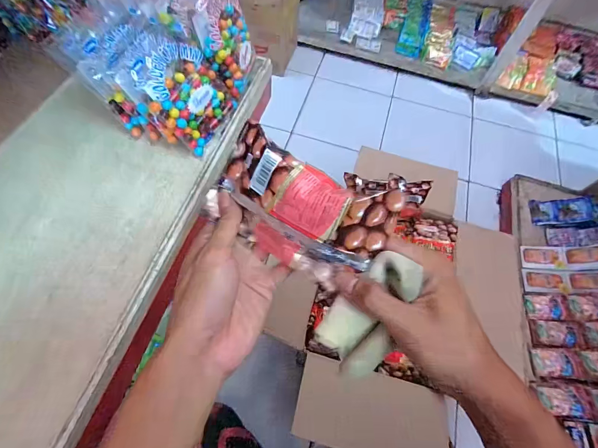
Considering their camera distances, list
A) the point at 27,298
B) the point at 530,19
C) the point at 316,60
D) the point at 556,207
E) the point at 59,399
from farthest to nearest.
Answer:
the point at 316,60 → the point at 530,19 → the point at 556,207 → the point at 27,298 → the point at 59,399

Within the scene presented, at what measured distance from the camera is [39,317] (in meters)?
0.276

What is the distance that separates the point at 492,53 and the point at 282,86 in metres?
0.801

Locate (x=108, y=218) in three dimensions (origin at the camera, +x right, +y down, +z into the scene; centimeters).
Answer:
(-19.8, -0.6, 32.8)

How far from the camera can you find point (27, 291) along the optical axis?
0.928 feet

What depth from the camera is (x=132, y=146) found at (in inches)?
14.67

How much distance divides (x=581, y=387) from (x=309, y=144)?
901 mm

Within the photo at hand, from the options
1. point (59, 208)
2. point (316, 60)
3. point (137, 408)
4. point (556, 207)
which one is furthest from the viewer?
point (316, 60)

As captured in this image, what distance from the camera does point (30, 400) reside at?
9.85 inches

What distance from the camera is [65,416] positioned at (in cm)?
24.0

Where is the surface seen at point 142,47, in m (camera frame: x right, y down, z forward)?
(-0.154, -0.175, 0.312)

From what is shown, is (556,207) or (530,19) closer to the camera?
(556,207)

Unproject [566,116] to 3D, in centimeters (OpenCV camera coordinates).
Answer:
(97.2, -39.1, 114.9)

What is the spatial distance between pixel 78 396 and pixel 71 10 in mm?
392

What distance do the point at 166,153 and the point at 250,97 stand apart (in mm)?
129

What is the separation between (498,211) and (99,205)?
104.5cm

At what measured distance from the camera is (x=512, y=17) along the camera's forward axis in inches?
48.12

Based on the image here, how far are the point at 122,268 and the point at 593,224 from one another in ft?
3.417

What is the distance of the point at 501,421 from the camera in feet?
0.703

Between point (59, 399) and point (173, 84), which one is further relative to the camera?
point (173, 84)

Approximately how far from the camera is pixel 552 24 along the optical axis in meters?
1.183

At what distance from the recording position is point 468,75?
117.3 centimetres

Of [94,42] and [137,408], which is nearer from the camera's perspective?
[137,408]
